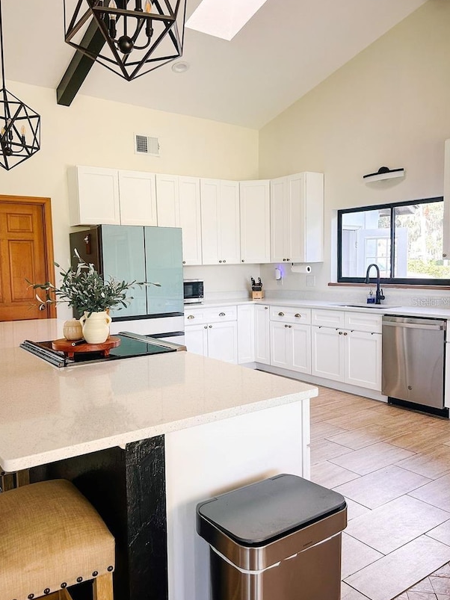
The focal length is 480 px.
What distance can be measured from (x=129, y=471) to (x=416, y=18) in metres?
4.99

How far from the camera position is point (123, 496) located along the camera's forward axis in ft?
4.17

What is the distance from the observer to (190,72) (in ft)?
16.5

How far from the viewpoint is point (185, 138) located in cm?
585

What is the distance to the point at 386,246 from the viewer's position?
509 cm

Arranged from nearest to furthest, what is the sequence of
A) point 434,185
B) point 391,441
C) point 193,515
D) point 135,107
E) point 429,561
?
point 193,515 → point 429,561 → point 391,441 → point 434,185 → point 135,107

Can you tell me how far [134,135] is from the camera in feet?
17.9

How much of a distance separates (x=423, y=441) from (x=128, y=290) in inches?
116

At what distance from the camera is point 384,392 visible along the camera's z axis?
14.5 feet

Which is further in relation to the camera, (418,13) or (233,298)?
(233,298)

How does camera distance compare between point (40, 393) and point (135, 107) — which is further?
point (135, 107)

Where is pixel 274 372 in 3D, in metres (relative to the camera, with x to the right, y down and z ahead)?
(0.61, 0.88, 5.79)

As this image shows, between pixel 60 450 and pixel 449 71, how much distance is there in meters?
4.69

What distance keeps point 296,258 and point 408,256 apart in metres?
1.27

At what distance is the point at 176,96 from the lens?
540cm

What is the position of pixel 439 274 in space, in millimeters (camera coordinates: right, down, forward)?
(2074, -245, 4597)

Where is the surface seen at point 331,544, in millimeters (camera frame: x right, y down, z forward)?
(306, 702, 1364)

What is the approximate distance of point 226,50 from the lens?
15.5ft

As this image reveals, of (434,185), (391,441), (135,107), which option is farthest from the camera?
(135,107)

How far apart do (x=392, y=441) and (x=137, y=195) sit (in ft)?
11.4

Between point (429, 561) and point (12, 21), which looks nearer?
point (429, 561)

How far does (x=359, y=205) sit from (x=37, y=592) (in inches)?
190

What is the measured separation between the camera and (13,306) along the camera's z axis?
4.85 metres
